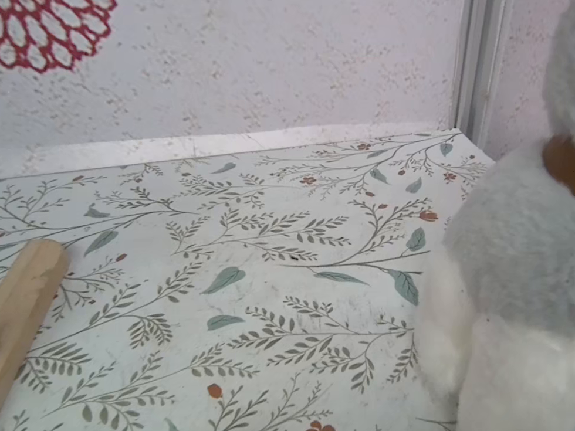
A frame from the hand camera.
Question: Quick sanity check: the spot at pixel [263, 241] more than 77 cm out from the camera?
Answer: no

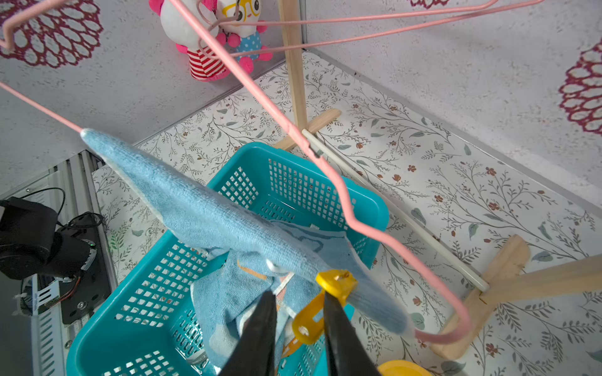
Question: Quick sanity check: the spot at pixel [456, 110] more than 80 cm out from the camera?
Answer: no

